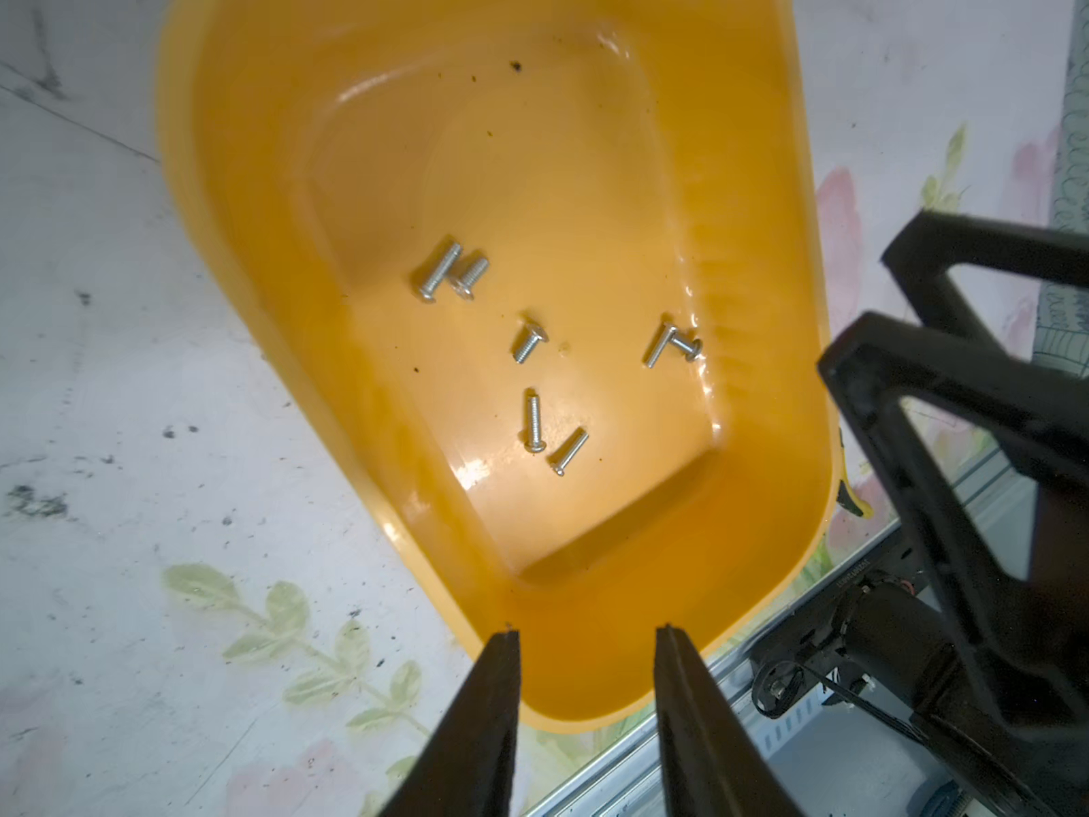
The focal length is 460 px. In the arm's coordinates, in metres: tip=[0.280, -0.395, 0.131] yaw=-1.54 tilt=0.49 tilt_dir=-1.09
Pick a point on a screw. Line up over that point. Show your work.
Screw: pixel (453, 250)
Going straight down, the gripper lands at: (471, 459)
Offset right in the image ≈ -0.003 m
Offset up in the image ≈ 0.079 m
Image right, in the arm's axes = (cos(yaw), sin(yaw)) = (cos(-1.54), sin(-1.54)) = (0.031, -1.000)
Image up, in the arm's axes = (-sin(yaw), cos(yaw)) = (1.000, 0.031)
Move = offset right × image right + offset up × image up = -0.003 × (0.031, -1.000) + 0.079 × (1.000, 0.031) = (0.079, 0.005) m
Goal = tip + move = (0.280, -0.395) + (0.079, 0.005) = (0.359, -0.390) m
Length of the move = √(0.079² + 0.005²) = 0.079 m
Already lined up (within 0.02 m)? 0.079 ≥ 0.02, so no
